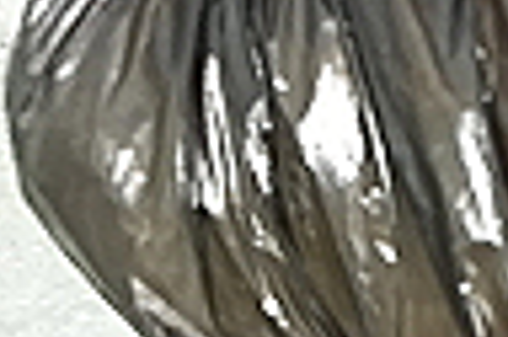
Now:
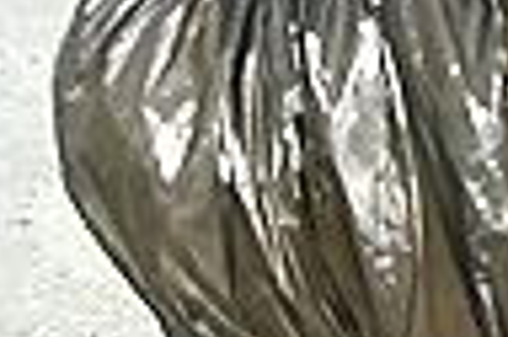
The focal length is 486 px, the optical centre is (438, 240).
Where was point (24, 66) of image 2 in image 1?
out of view
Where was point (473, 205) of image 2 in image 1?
moved
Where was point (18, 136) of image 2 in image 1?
out of view
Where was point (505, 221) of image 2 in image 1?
moved
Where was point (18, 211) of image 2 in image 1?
out of view
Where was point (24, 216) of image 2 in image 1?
out of view
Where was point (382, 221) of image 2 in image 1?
moved
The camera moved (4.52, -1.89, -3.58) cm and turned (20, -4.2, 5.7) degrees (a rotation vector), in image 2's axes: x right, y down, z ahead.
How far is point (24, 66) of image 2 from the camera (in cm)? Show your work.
Match in image 1: out of view, so can't triangulate
Depth by eye ≈ 65.4 cm
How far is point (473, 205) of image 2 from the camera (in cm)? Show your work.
Match in image 1: it moved, so can't triangulate
Depth by eye ≈ 12.2 cm
